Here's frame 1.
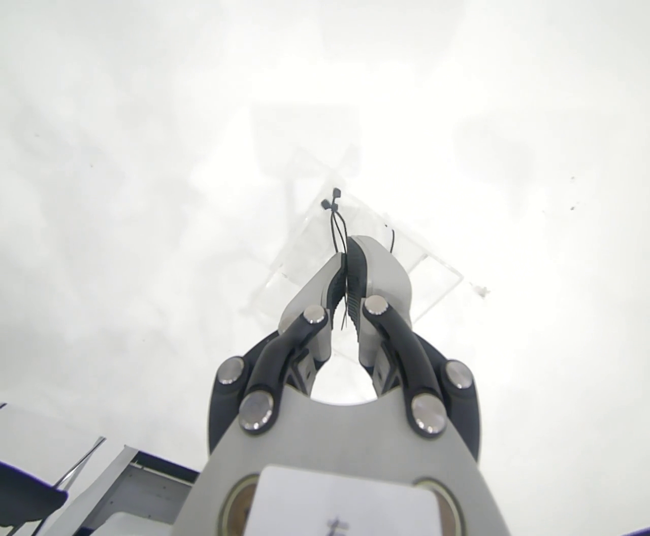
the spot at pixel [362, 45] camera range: 122 millimeters
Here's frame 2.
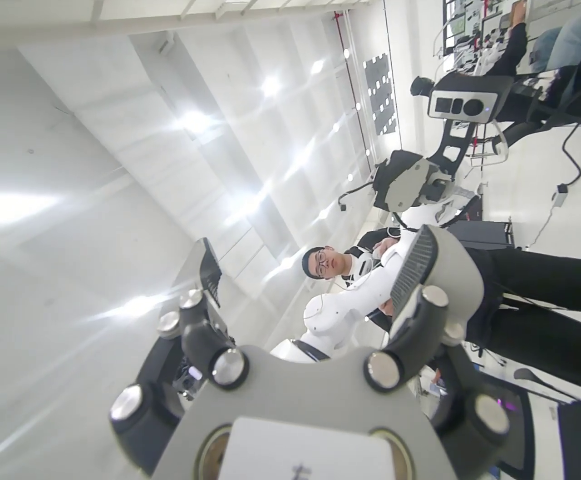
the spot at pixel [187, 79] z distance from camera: 3333 millimeters
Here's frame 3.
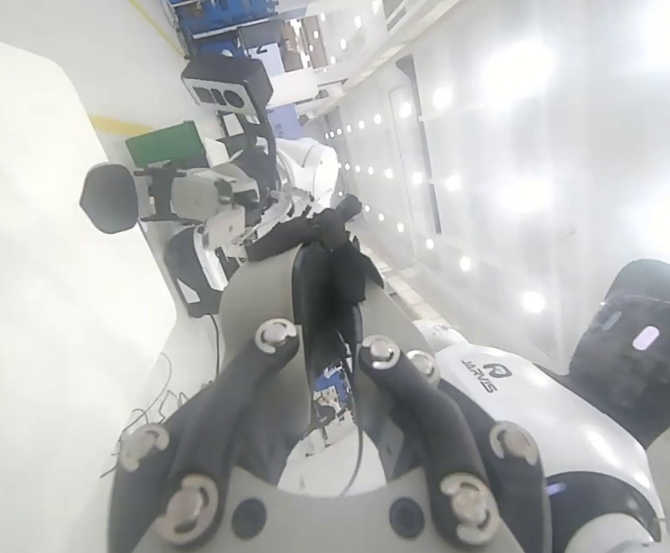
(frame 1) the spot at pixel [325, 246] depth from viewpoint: 168 millimeters
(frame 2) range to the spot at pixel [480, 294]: 76 millimeters
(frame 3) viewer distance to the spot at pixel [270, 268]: 125 millimeters
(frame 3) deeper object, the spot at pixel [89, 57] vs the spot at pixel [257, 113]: The spot at pixel [89, 57]
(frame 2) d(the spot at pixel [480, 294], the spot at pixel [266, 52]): 5353 millimeters
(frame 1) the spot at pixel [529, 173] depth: 144 millimeters
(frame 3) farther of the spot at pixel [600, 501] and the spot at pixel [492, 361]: The spot at pixel [492, 361]
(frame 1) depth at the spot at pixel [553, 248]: 162 millimeters
